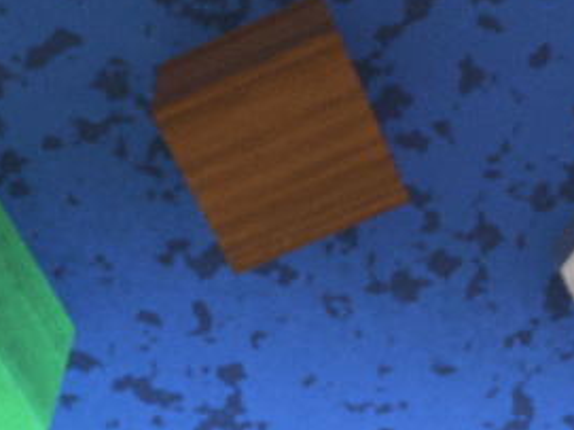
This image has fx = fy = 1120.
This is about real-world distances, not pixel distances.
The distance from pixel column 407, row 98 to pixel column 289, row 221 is 0.043m.
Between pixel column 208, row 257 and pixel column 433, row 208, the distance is 0.048m.
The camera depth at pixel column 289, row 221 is 0.199m.
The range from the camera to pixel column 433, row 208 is 0.235m.
